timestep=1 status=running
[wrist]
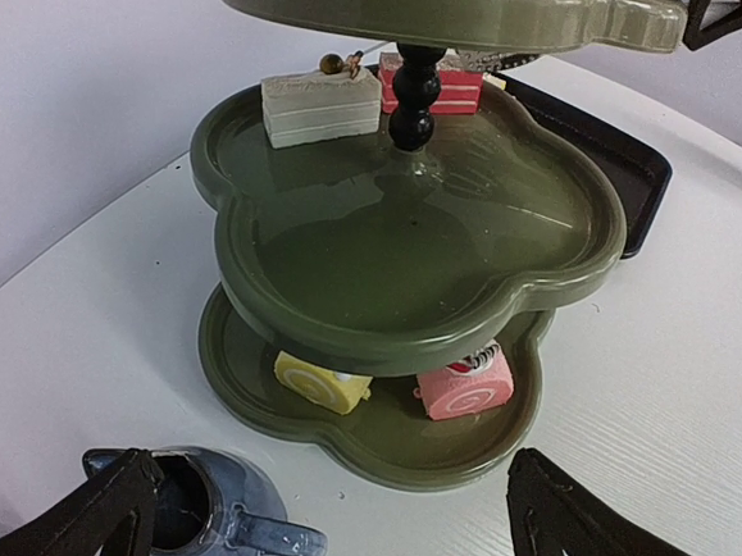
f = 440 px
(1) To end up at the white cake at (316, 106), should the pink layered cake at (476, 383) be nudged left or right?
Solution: Left
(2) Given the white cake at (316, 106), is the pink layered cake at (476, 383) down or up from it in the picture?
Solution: Down
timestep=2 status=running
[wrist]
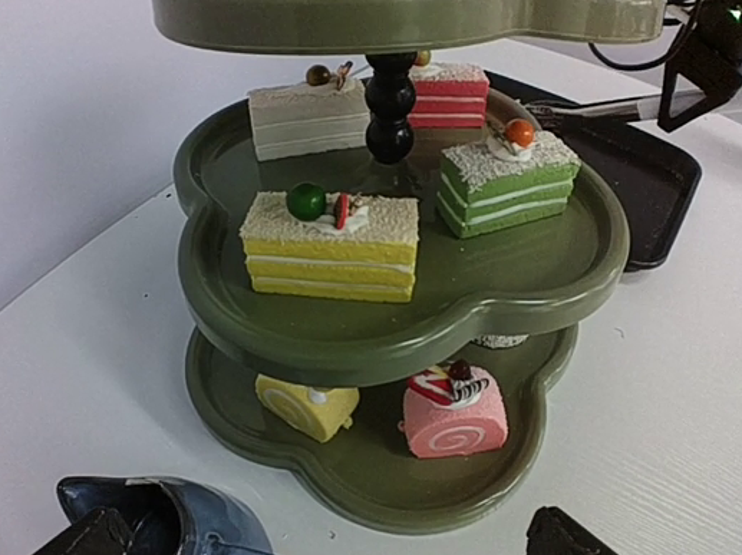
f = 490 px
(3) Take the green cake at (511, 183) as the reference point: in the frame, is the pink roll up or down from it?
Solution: Down
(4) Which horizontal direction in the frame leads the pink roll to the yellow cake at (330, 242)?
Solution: Left
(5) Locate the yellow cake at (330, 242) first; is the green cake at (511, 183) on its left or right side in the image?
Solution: Right
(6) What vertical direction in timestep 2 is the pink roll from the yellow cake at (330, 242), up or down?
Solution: Down
